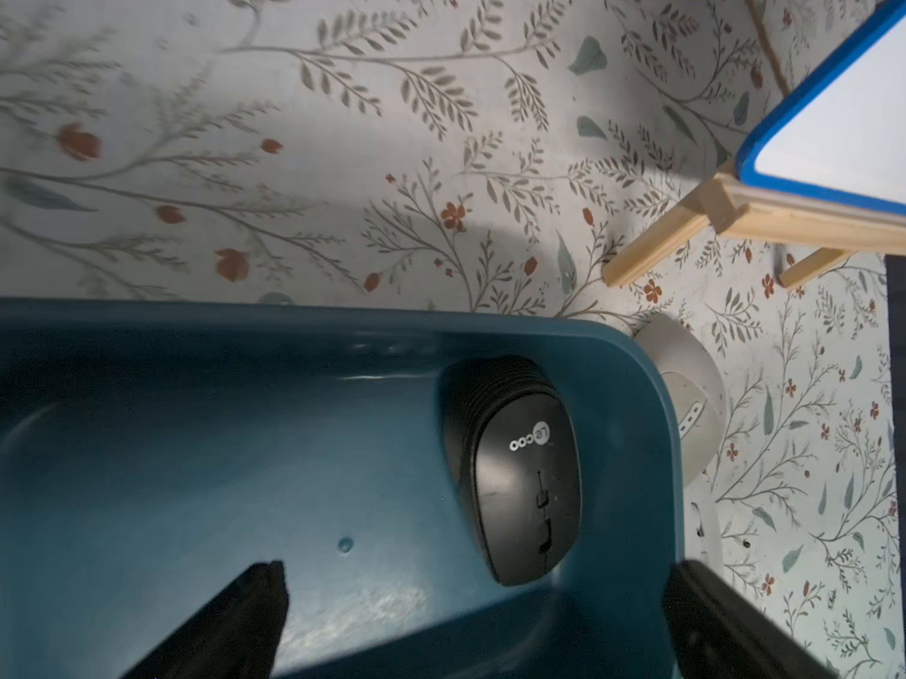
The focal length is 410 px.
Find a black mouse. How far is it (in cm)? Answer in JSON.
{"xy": [508, 434], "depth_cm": 16.6}
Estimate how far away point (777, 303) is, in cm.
31.8
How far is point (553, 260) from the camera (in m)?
0.221
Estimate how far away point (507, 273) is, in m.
0.207
